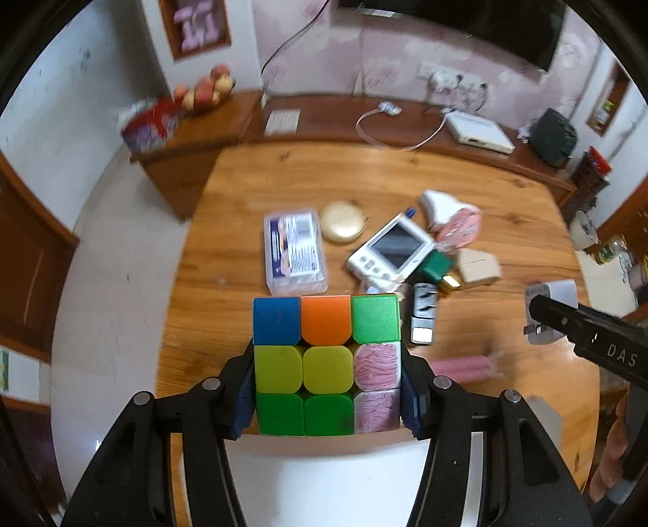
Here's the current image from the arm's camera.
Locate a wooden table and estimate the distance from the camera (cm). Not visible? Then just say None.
[405, 178], 33.5 cm

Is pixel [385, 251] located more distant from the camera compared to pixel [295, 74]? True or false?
false

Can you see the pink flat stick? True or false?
true

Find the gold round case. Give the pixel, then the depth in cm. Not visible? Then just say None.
[342, 222], 27.9 cm

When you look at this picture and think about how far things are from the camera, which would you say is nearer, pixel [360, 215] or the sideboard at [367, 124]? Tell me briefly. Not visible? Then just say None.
Pixel [360, 215], I think.

